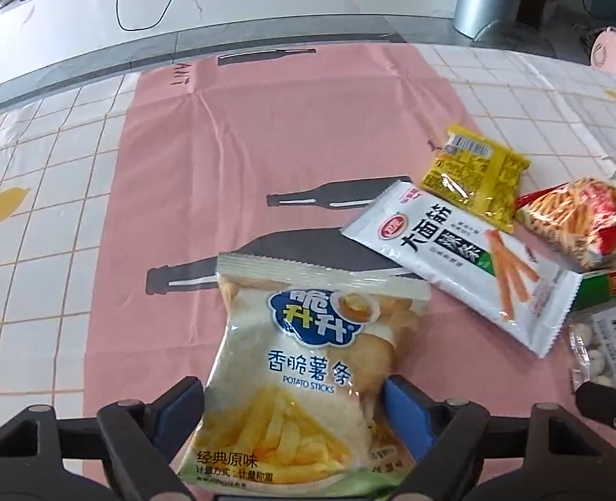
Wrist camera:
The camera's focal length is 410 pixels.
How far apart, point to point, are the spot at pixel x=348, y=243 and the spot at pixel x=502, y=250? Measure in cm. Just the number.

9.4

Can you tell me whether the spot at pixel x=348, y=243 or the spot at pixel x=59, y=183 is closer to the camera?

spot at pixel x=348, y=243

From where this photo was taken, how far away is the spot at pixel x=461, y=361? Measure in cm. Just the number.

20.3

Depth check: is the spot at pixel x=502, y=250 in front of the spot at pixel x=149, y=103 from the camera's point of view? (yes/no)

Yes

